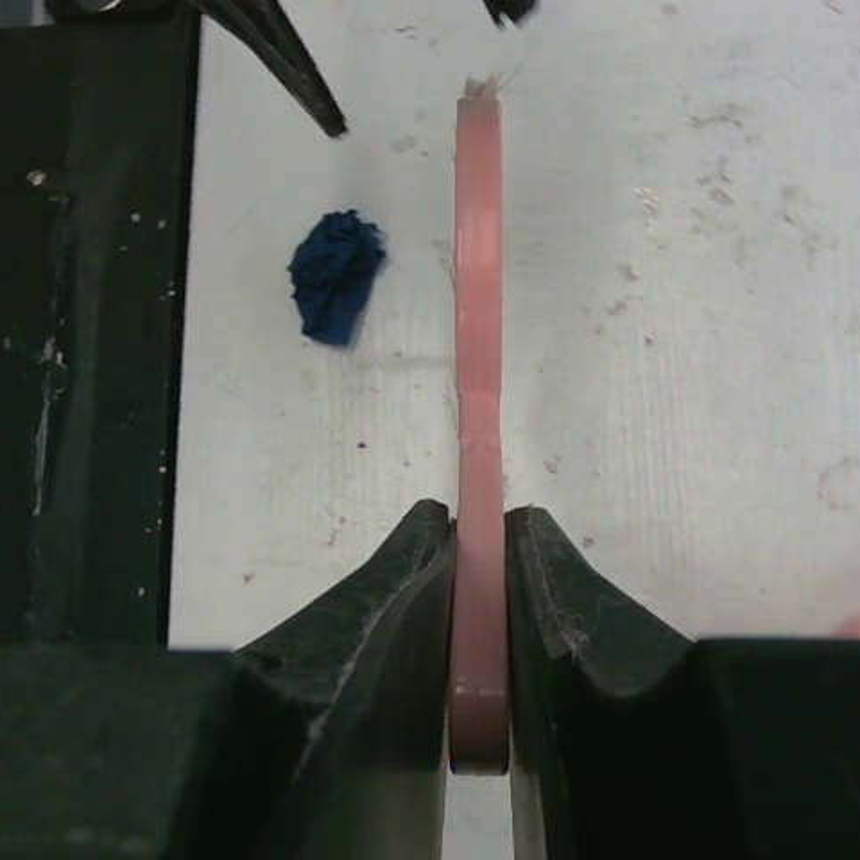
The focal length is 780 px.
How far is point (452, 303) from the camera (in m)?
0.374
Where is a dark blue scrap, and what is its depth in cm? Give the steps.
Location: (339, 255)
Endpoints: (306, 334), (357, 214)
Size in pixels = sqrt((357 - 306)^2 + (334 - 214)^2) = 130 px
Physical size: about 6.2 cm
Distance from the camera = focal length * physical size / size in pixels = 780 * 6.2 / 130 = 37.2 cm
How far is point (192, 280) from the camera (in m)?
0.383
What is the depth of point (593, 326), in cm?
35.8
